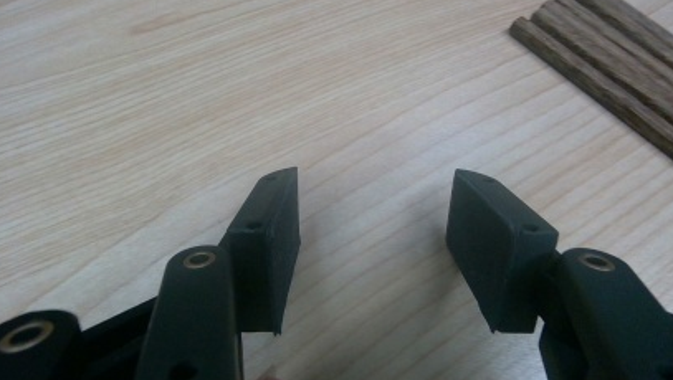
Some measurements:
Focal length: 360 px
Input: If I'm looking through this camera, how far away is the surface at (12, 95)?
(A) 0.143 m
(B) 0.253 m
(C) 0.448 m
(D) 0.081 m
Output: (A)
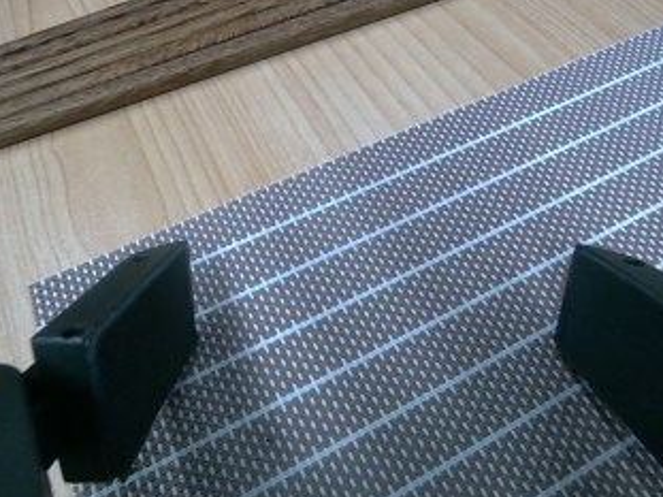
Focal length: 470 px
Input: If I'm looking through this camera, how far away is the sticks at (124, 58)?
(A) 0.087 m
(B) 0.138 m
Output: (B)
